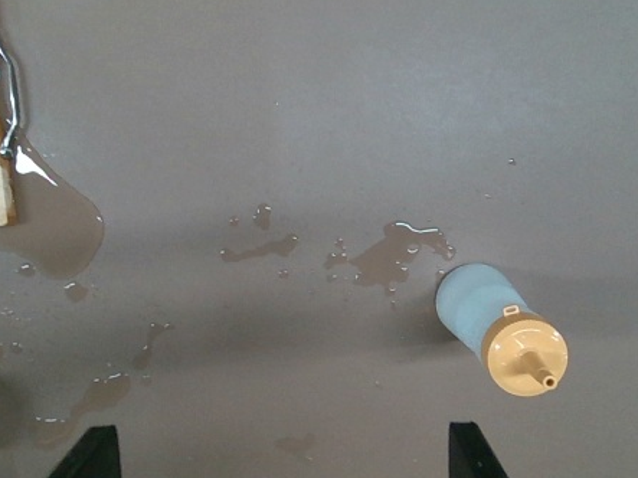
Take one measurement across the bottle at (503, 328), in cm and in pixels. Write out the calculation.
Real span ≈ 4.8 cm
Opposite edges: (477, 354), (527, 306)
Apparent span = sqrt((527 - 477)^2 + (354 - 306)^2) = 69 px
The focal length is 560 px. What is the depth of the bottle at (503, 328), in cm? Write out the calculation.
Depth = focal length * real span / apparent span = 560 * 4.8 / 69 = 39.0 cm
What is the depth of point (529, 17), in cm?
49.3
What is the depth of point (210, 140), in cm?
51.6
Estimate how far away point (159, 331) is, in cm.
53.9
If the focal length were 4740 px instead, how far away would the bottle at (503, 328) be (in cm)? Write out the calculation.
Depth = focal length * real span / apparent span = 4740 * 4.8 / 69 = 329.7 cm
